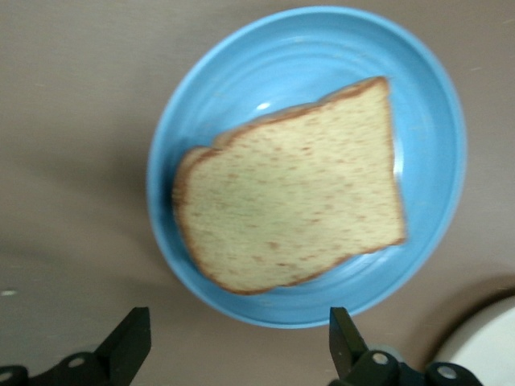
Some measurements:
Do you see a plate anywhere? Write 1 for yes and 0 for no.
1
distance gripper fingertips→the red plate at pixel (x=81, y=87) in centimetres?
Not in frame
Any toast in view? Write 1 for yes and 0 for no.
1
